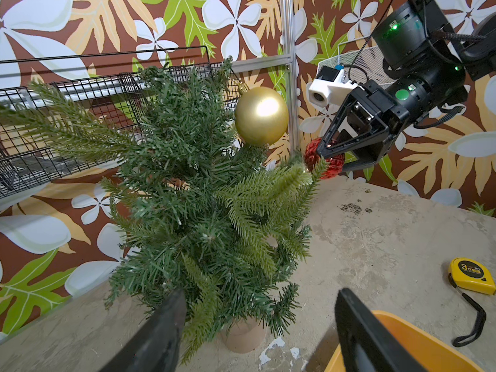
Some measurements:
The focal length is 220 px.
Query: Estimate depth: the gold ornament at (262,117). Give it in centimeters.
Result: The gold ornament at (262,117) sits about 21.3 centimeters away.
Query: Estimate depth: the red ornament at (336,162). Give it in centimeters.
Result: The red ornament at (336,162) sits about 29.3 centimeters away.
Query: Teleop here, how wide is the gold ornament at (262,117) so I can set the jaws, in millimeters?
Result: Roughly 54 millimeters.
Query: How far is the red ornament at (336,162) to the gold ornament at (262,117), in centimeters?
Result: approx 13.2 centimeters
